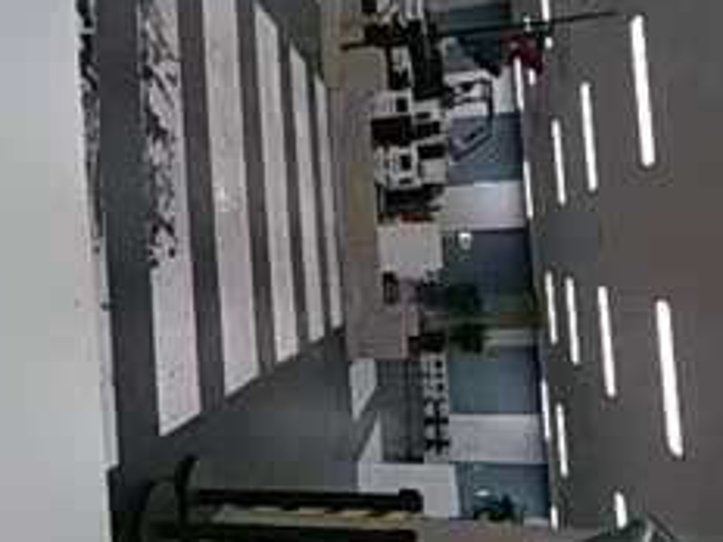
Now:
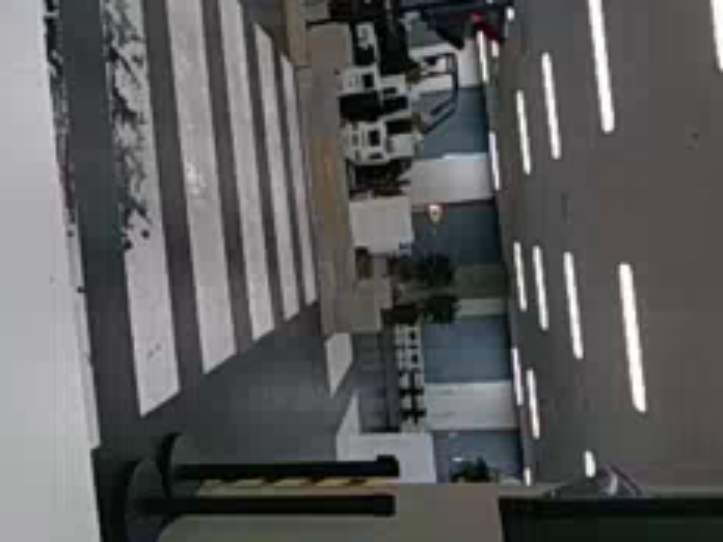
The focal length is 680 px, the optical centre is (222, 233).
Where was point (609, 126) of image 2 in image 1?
[649, 159]
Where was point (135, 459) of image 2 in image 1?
[152, 481]
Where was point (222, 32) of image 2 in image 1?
[257, 53]
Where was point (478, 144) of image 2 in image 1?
[512, 172]
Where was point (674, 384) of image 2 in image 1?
[713, 428]
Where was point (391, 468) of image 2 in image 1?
[414, 503]
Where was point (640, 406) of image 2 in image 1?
[676, 449]
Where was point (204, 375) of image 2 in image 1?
[225, 397]
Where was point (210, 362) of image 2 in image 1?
[232, 384]
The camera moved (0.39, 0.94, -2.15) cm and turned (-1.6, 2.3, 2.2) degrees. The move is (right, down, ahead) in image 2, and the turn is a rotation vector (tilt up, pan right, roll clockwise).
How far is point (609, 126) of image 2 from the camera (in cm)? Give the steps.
Same point in image 1: (649, 159)
Lens distortion: small
With the camera's turn undone = (649, 159) rotated by (1.6, -2.3, -2.2) degrees = (610, 126)
Shift in x = 610 − 609 = 1 px, too small to triangulate
Depth ≈ 579.3 cm
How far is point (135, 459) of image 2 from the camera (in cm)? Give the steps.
Same point in image 1: (152, 481)
Lens distortion: small
With the camera's turn undone = (152, 481) rotated by (1.6, -2.3, -2.2) degrees = (134, 464)
Shift in y = 464 − 459 = 5 px, too small to triangulate
Depth ≈ 242.6 cm
